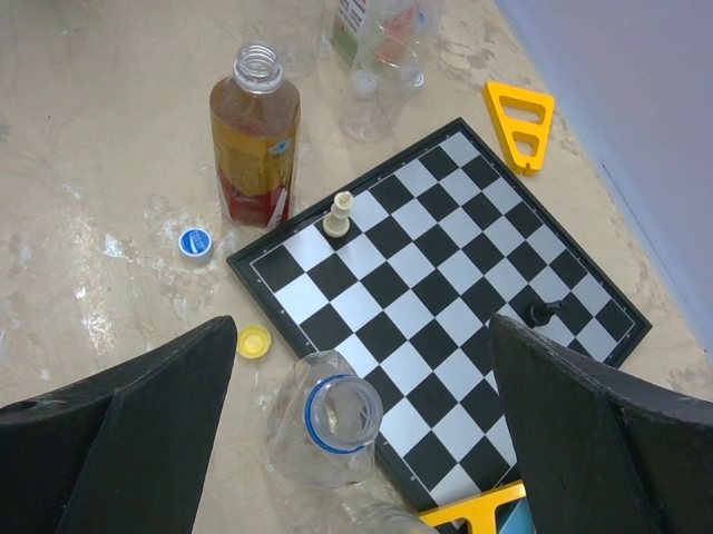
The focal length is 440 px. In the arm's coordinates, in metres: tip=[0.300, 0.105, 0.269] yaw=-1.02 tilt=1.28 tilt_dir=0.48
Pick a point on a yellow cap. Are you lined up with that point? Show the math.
Yellow cap: pixel (253, 336)
Spot straight below the gripper: (335, 358)
Offset right in the image ≈ -0.044 m
Offset up in the image ≈ 0.056 m
Image right, in the arm's axes = (cos(yaw), sin(yaw)) = (cos(-1.02), sin(-1.02)) = (0.523, -0.852)
Image up, in the arm's axes = (-sin(yaw), cos(yaw)) = (0.852, 0.523)
Move = offset right × image right + offset up × image up = -0.044 × (0.523, -0.852) + 0.056 × (0.852, 0.523) = (0.025, 0.067) m
New position = tip + move = (0.300, 0.105) + (0.025, 0.067) = (0.325, 0.172) m
Distance to move = √(0.025² + 0.067²) = 0.072 m
Lined up (within 0.02 m)? 0.072 ≥ 0.02, so no
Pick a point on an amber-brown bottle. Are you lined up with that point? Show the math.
Amber-brown bottle: pixel (253, 102)
Spot straight below the gripper: (335, 358)
Offset right in the image ≈ -0.053 m
Offset up in the image ≈ 0.175 m
Image right, in the arm's axes = (cos(yaw), sin(yaw)) = (cos(-1.02), sin(-1.02)) = (0.523, -0.852)
Image up, in the arm's axes = (-sin(yaw), cos(yaw)) = (0.852, 0.523)
Move = offset right × image right + offset up × image up = -0.053 × (0.523, -0.852) + 0.175 × (0.852, 0.523) = (0.121, 0.137) m
New position = tip + move = (0.300, 0.105) + (0.121, 0.137) = (0.421, 0.242) m
Distance to move = √(0.121² + 0.137²) = 0.183 m
Lined up (within 0.02 m)? 0.183 ≥ 0.02, so no
